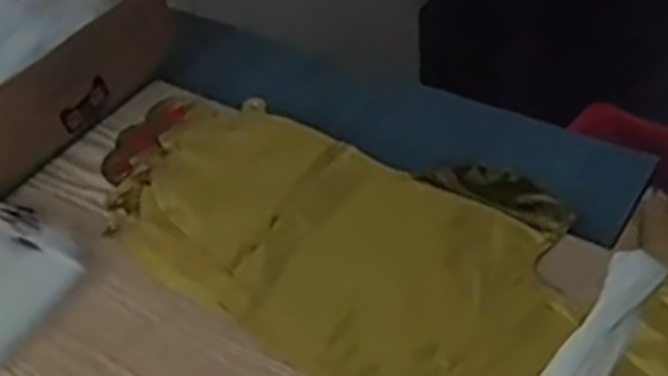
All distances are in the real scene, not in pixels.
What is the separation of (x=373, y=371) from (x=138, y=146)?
243mm

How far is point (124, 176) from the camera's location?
624mm

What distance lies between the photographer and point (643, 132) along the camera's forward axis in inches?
41.23

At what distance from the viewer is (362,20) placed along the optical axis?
154.4cm

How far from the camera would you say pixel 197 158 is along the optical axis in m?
0.632

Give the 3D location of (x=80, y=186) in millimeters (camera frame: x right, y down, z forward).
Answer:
(-161, -1, 626)

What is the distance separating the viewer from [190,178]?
61.8 cm

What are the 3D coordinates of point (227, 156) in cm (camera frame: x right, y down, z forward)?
(-6.8, -2.0, 63.0)

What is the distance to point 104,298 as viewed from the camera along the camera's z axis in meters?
0.553

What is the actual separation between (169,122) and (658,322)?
33.5cm

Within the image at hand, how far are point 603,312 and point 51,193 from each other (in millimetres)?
343

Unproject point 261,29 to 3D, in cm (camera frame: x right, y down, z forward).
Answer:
(-11.4, -25.0, 155.2)

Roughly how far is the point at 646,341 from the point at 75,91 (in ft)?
1.258

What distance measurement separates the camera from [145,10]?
2.242ft

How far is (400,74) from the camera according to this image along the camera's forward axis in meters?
1.591

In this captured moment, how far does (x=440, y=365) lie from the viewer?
1.642ft
